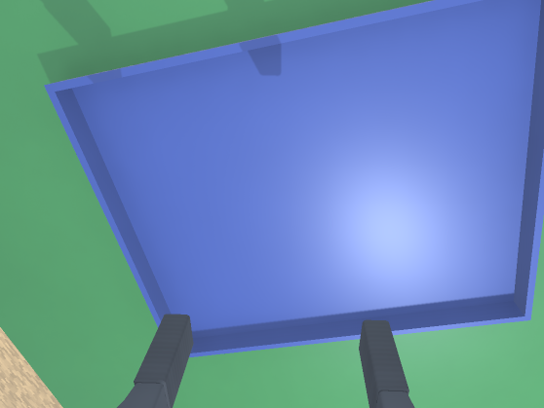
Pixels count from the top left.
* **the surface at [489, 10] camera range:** 18.1 cm
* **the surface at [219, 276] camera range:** 26.8 cm
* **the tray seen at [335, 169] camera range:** 22.5 cm
